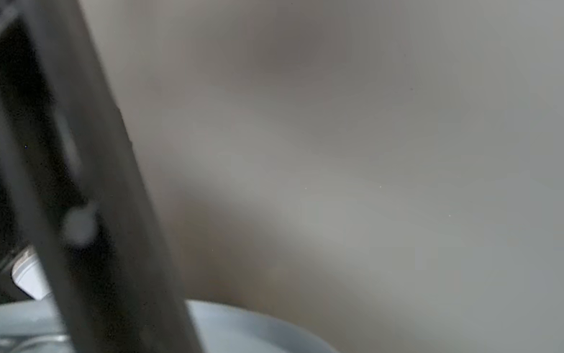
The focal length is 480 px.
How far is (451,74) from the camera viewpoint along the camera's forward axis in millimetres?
188

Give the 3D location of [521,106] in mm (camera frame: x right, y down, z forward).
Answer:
(68, -21, 183)

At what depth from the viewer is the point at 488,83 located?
184mm

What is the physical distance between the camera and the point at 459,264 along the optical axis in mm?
220

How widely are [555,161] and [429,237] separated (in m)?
0.05

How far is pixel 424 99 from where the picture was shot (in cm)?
19.6

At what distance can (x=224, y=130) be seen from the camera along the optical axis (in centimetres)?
25.2

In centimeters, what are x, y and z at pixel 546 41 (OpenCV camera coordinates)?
(7.0, -3.7, 17.1)

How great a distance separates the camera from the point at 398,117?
20.3 centimetres

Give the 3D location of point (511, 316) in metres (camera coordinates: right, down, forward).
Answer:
(0.076, 0.046, 0.219)

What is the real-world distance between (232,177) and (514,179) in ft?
0.39

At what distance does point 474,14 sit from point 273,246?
14.0cm

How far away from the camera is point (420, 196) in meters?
0.21

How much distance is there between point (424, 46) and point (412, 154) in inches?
1.54

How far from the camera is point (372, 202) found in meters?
0.23

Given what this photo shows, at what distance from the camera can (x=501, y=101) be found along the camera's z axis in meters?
0.18
